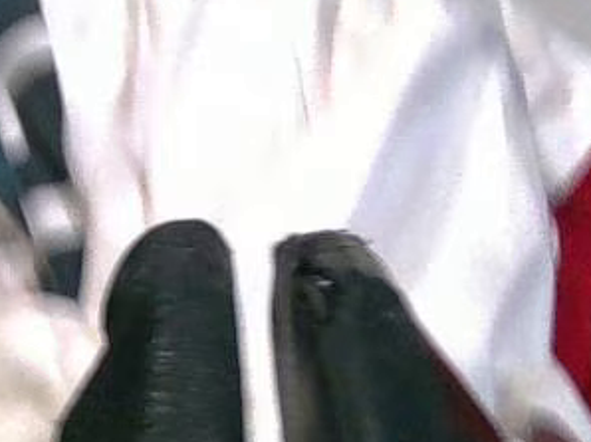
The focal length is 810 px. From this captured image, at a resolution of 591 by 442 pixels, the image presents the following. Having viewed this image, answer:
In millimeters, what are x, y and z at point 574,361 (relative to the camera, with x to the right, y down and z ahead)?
(73, 37, 227)

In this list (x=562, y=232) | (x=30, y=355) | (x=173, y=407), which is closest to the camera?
(x=173, y=407)

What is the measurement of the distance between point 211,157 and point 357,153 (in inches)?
1.39

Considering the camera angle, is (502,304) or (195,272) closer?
(195,272)

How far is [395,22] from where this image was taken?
8.61 inches

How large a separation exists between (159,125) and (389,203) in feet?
0.203

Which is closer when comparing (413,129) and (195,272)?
(195,272)

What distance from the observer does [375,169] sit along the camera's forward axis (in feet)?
0.623

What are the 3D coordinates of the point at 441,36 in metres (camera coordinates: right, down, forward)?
(0.037, -0.048, 0.216)

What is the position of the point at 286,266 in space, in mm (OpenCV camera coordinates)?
(-1, 5, 92)

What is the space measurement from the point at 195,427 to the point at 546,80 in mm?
265

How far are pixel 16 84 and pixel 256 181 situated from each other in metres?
0.115

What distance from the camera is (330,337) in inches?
2.90

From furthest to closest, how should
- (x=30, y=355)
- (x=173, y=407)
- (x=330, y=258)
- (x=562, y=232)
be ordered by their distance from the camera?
(x=562, y=232) > (x=30, y=355) > (x=330, y=258) > (x=173, y=407)

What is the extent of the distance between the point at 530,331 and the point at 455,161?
4.6cm

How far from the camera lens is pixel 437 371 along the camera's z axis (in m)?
0.071

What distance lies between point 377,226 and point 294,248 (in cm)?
10.2

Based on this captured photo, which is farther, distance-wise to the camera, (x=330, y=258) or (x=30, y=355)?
(x=30, y=355)

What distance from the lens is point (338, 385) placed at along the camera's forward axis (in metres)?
0.068

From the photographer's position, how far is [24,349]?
19.2cm

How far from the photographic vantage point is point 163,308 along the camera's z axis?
2.83 inches

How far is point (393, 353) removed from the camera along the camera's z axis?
71mm

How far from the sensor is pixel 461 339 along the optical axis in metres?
0.189
